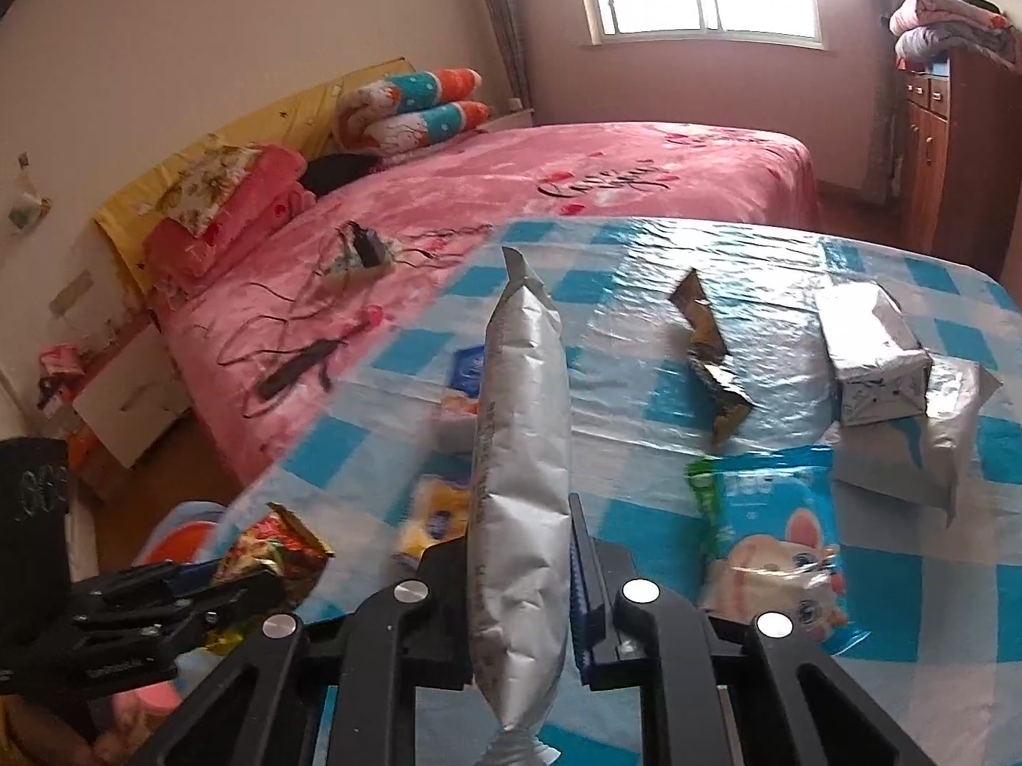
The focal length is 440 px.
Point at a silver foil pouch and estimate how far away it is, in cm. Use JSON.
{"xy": [523, 411], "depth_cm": 9.2}
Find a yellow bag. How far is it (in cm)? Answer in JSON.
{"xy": [278, 554], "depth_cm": 16.4}
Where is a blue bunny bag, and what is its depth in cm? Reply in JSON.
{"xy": [771, 540], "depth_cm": 14.7}
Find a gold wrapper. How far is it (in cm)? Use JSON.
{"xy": [707, 361], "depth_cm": 25.2}
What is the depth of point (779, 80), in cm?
156.3
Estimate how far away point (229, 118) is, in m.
1.38
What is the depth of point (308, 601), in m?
0.20
